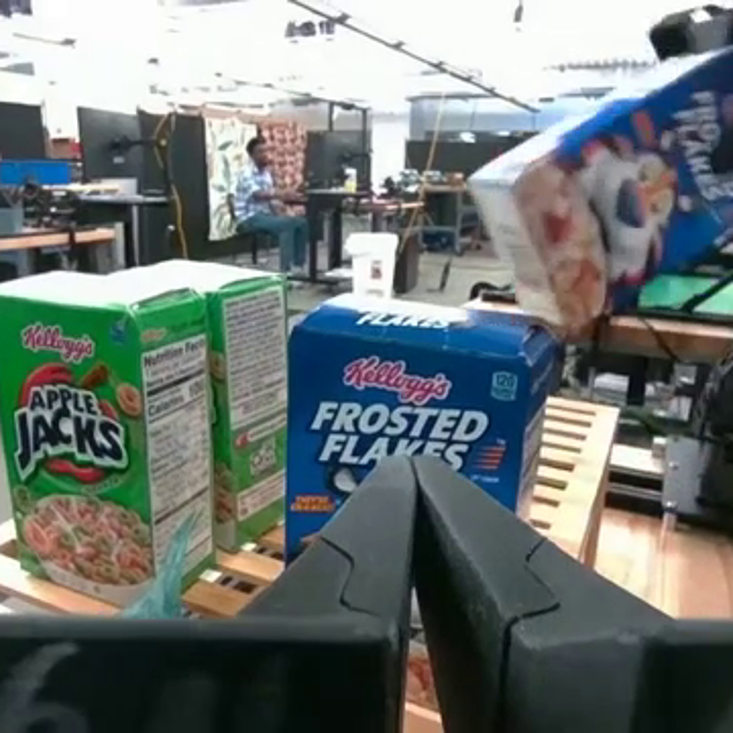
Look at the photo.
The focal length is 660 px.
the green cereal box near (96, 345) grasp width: 8.4 cm.
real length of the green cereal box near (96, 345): 12.7 cm.
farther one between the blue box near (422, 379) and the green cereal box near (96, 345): The green cereal box.
